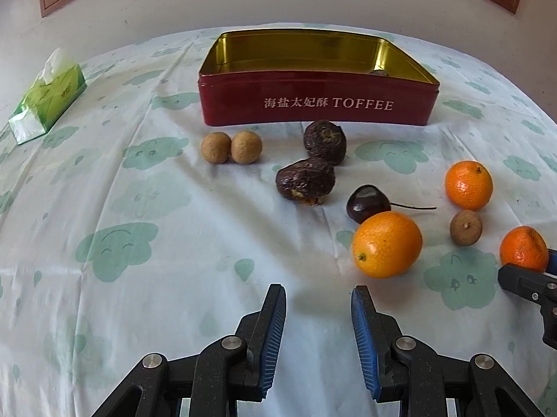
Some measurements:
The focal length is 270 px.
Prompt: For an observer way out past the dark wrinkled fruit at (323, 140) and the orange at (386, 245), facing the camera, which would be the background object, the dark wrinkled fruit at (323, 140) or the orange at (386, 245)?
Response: the orange

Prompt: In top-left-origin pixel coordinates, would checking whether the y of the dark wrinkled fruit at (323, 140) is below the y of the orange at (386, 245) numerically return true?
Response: yes

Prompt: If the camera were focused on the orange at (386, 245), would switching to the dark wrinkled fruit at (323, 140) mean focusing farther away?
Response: yes

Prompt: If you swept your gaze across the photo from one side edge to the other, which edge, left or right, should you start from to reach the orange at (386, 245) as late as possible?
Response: left

